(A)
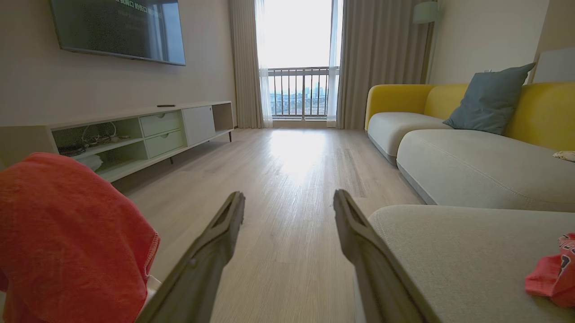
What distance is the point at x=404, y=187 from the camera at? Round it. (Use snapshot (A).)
1.4m.
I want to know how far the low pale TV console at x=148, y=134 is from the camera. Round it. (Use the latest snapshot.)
1.5m.
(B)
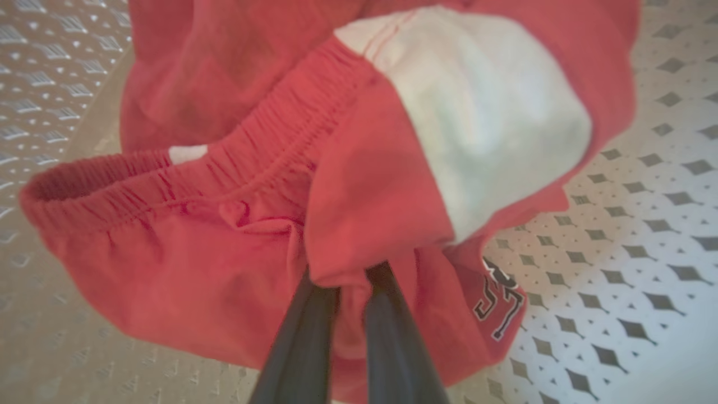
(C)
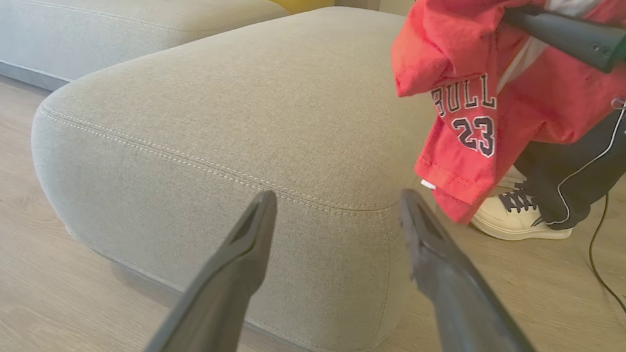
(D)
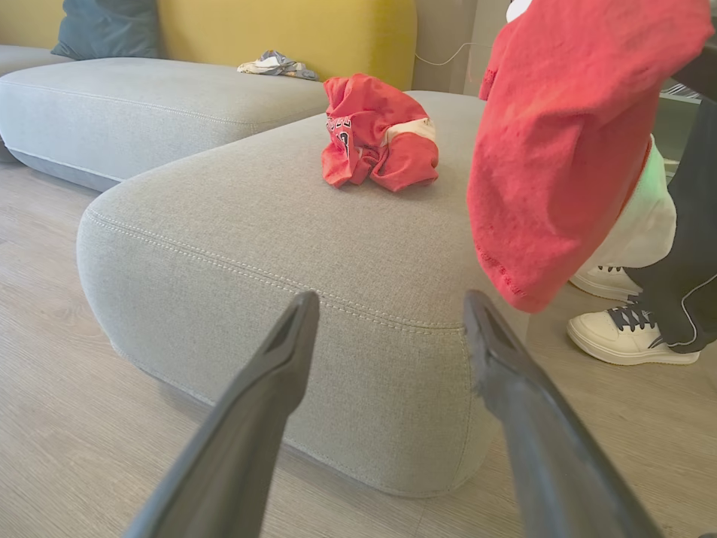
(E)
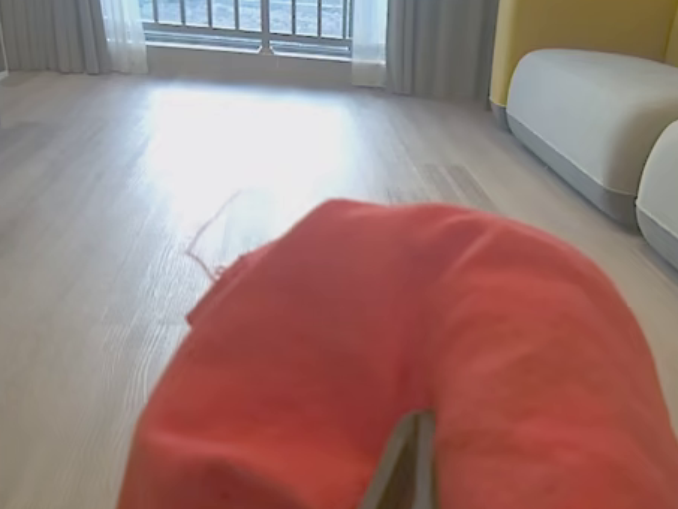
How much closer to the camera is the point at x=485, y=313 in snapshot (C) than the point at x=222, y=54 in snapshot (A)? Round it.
3.2m.
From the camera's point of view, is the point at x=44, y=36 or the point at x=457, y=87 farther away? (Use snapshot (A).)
The point at x=457, y=87.
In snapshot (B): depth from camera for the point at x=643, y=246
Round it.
0.1m.
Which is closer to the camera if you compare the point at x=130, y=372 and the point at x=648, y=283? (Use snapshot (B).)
The point at x=648, y=283.
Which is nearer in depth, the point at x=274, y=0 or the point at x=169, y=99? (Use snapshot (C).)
The point at x=169, y=99.
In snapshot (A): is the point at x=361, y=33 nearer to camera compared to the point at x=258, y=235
No.
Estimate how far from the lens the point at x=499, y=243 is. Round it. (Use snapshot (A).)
0.4m.
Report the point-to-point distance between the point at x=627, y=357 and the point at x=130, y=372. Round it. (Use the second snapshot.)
0.2m.
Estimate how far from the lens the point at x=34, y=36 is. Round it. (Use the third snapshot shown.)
1.0m.
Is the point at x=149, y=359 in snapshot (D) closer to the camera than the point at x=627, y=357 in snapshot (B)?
No.
